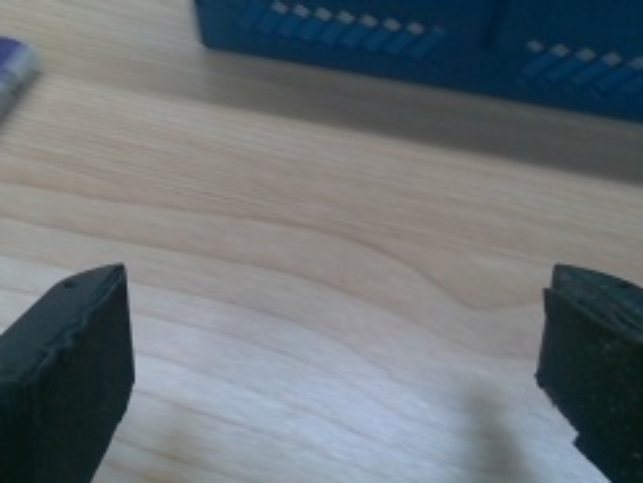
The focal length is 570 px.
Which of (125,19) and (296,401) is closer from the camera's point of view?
(296,401)

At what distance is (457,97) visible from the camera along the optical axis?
16.6cm

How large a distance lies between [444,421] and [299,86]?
0.339ft

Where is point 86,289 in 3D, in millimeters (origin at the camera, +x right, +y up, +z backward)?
(-32, -6, -73)

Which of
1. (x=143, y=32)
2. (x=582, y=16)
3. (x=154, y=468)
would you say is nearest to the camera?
(x=154, y=468)

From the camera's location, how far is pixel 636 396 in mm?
72

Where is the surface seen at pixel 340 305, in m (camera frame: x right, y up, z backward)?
(0.004, -0.014, -0.128)

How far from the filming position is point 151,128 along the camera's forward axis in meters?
0.159

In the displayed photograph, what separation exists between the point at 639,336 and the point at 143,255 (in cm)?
10.4

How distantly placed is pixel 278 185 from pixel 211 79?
0.154 ft

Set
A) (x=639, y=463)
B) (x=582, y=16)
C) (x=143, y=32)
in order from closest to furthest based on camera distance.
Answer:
(x=639, y=463)
(x=582, y=16)
(x=143, y=32)

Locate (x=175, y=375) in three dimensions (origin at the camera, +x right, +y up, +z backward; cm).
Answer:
(-3.1, -2.9, -11.8)

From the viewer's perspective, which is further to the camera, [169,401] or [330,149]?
[330,149]

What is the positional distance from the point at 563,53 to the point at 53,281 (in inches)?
5.50

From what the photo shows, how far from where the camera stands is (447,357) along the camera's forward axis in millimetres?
121

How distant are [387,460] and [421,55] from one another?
10.9cm

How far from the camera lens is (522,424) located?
0.113 meters

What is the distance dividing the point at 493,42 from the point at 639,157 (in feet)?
0.158

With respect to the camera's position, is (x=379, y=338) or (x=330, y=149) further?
(x=330, y=149)

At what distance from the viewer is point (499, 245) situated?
5.40 inches

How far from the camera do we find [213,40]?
175 millimetres

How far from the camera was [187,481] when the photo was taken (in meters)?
0.106

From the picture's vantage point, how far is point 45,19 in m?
0.187
